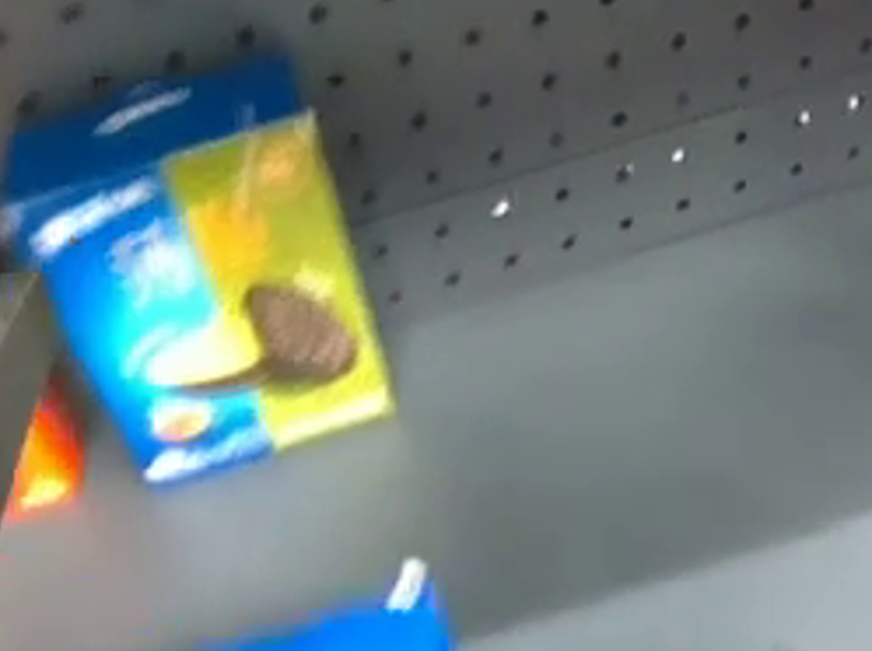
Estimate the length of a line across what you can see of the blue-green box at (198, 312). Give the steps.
Real span ≈ 14.1 cm
Opposite edges: (132, 88), (242, 461)
Span in the image = √((242 - 132)² + (461 - 88)²) = 389 px
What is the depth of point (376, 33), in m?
0.392
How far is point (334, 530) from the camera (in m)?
0.409
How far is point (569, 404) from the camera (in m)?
0.436
